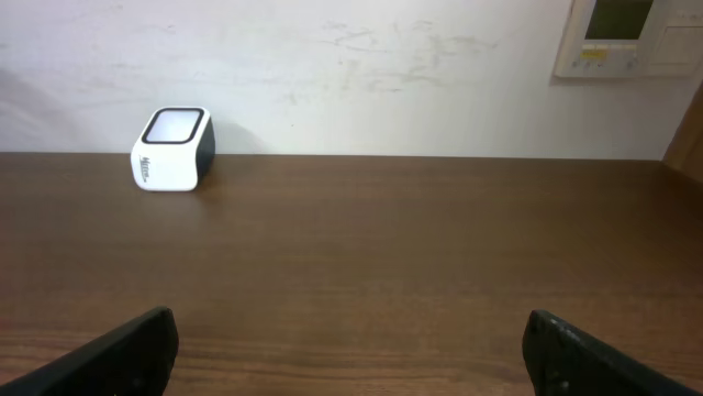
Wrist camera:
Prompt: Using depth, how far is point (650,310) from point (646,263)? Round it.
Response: Close to 8 centimeters.

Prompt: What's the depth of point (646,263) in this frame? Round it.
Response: The camera is 39 centimeters from point (646,263).

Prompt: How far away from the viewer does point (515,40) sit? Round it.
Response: About 54 centimeters from the camera.

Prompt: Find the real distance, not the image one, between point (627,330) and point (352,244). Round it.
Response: Looks like 27 centimeters.

